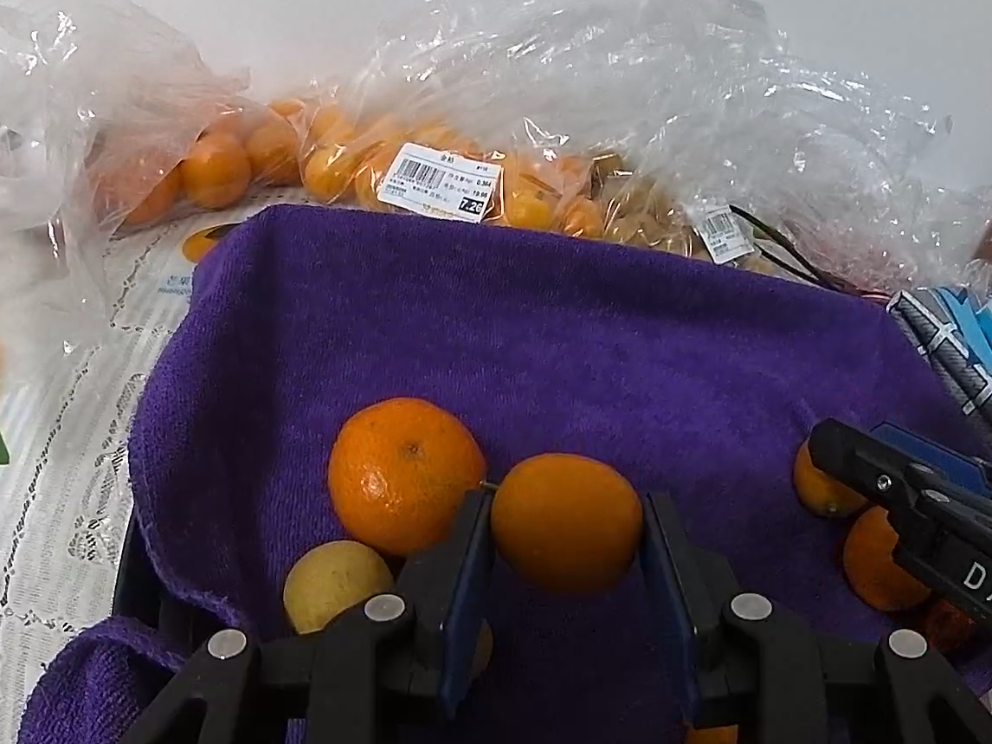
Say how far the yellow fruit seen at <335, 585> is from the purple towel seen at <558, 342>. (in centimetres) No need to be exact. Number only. 14
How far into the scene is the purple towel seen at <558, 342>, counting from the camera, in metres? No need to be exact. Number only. 0.22
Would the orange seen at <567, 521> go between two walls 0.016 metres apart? no
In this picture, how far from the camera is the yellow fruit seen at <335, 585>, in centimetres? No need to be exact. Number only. 10
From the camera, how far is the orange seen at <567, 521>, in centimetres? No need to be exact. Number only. 10
